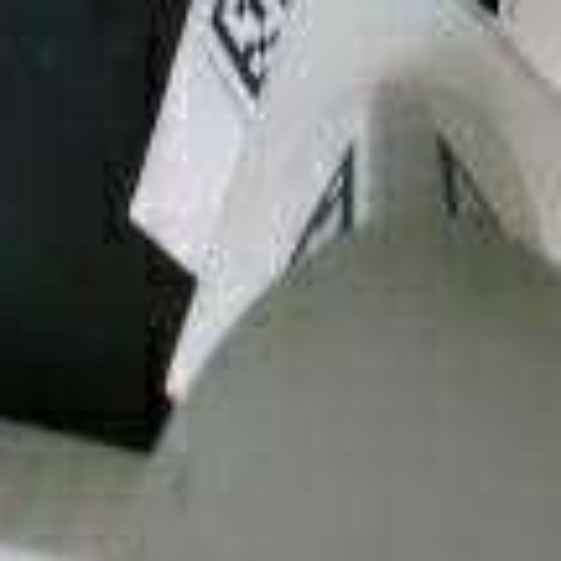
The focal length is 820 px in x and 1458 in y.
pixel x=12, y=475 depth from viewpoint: 20.0 centimeters
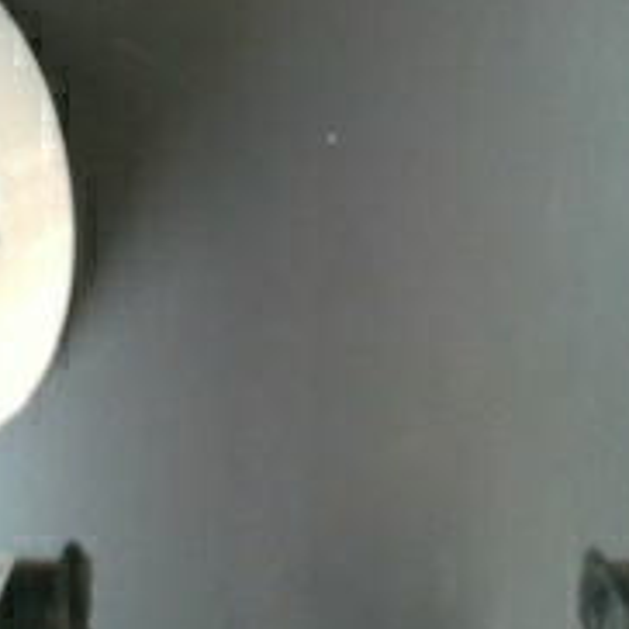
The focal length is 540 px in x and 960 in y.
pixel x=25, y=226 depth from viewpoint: 15.7 centimeters
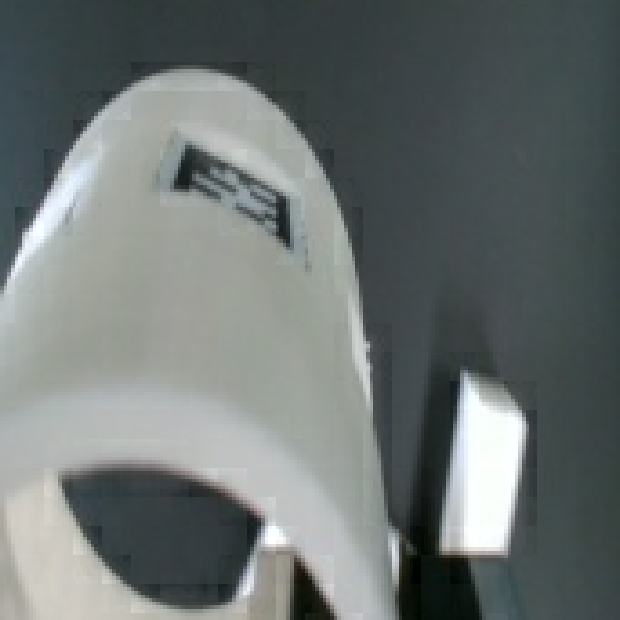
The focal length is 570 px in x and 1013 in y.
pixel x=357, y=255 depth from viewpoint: 28.2 centimeters
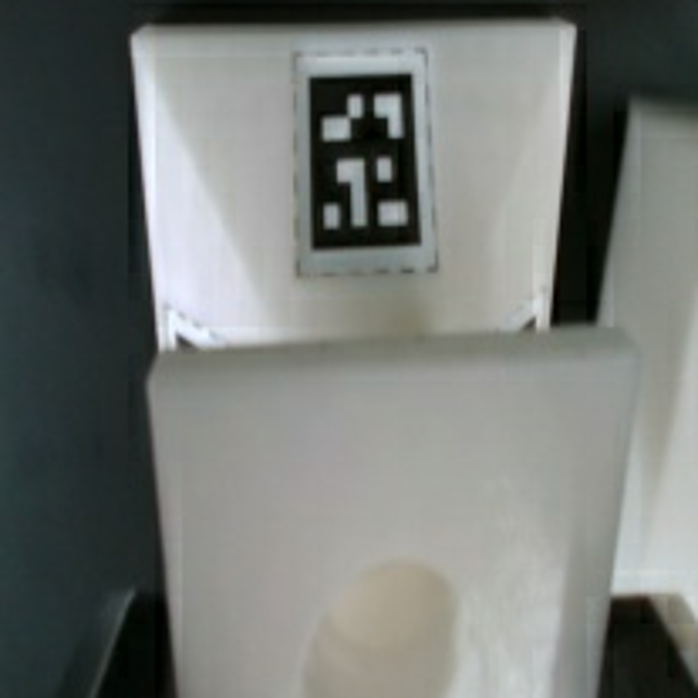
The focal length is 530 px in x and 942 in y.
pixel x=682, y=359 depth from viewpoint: 10.2 centimeters
